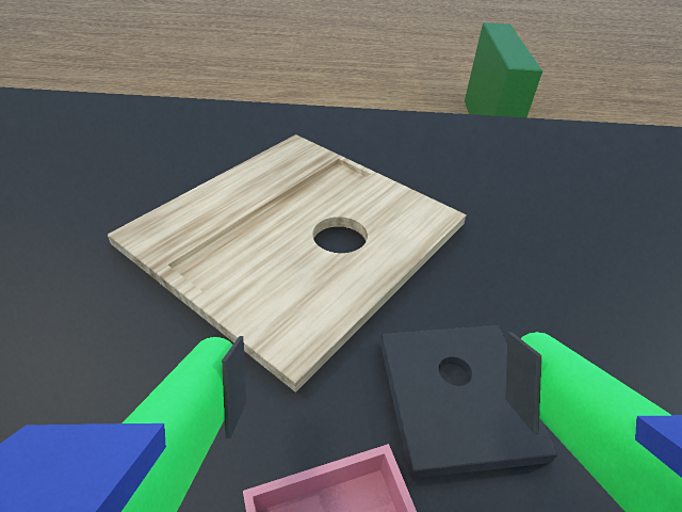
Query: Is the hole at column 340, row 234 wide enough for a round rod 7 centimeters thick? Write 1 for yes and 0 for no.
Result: 0
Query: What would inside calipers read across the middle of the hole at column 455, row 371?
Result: ~2 centimeters
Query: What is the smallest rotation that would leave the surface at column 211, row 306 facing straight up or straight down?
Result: ~1°
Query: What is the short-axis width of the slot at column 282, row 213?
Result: ~3 centimeters
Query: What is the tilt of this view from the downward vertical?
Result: ~46°
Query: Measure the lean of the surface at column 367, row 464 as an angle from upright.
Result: ~1°
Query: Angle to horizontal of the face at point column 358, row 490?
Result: ~0°
